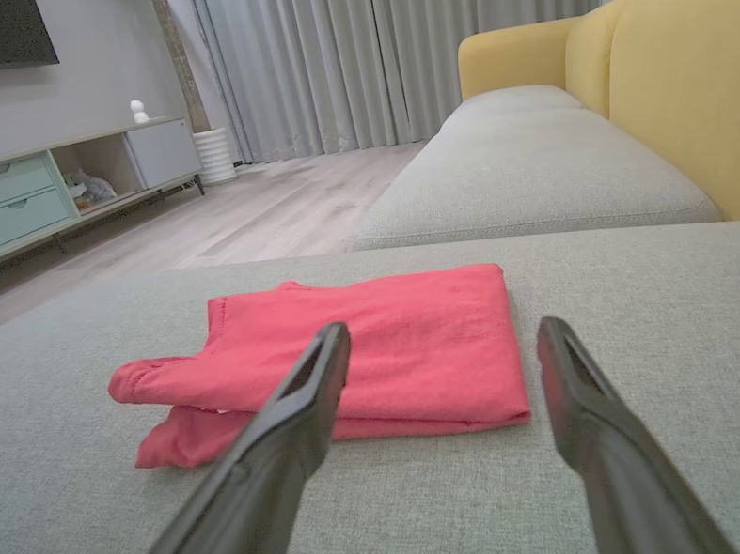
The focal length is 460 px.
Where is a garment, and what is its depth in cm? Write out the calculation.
Location: (433, 384)
Edge pixels: (109, 390), (515, 340)
Span in pixels = sqrt((515 - 109)^2 + (390 - 340)^2) = 409 px
Actual span: about 22.2 cm
Distance = focal length * actual span / span in pixels = 460 * 22.2 / 409 = 25.0 cm
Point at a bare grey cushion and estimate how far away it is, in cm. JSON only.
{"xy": [530, 168], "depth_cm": 77.9}
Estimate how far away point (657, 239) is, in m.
0.420
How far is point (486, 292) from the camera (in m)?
0.304
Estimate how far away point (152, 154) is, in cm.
260.5
